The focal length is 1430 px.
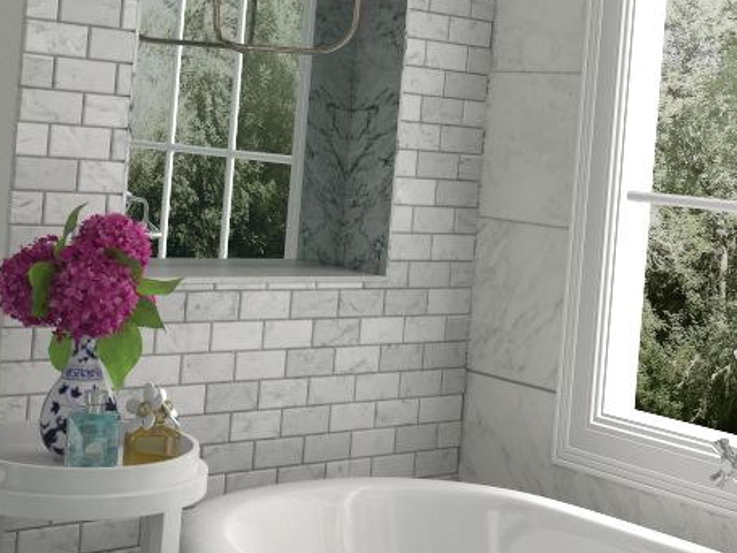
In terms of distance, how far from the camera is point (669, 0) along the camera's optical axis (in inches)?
380

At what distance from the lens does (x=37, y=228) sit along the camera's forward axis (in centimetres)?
290

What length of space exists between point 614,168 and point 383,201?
57 cm

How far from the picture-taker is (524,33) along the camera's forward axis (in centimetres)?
346

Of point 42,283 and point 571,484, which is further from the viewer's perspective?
point 571,484

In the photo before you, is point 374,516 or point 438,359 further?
point 438,359

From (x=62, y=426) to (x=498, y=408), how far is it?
48.8 inches

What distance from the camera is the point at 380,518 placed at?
10.1 ft

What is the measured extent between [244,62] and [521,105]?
0.67 m

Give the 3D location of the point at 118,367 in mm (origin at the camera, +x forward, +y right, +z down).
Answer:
(2687, -448, 162)

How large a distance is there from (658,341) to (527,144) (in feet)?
21.5

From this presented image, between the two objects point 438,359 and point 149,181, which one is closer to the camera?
point 149,181

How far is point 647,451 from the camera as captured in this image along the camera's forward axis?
3.15 metres

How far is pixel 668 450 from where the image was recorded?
10.2 feet

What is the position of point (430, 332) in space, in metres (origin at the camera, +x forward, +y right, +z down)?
(3.55, 0.15, 0.14)

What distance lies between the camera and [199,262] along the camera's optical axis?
11.0ft

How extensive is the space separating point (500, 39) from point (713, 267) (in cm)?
619

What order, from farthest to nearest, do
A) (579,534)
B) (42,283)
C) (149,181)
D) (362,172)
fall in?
(362,172)
(149,181)
(579,534)
(42,283)

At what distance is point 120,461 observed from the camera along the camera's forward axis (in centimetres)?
271

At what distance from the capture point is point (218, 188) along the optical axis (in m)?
3.35

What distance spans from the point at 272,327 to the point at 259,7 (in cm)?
75

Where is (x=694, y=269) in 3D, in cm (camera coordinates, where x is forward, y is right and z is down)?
(950, 219, -4)

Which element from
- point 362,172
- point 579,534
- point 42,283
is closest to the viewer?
point 42,283
